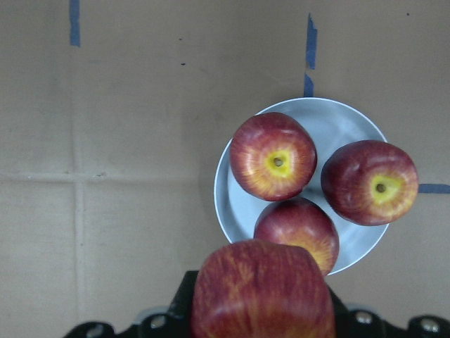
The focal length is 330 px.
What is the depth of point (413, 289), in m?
0.357
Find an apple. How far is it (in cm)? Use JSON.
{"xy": [272, 149], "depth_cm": 26.6}
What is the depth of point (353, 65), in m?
0.324
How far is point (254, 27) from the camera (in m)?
0.319
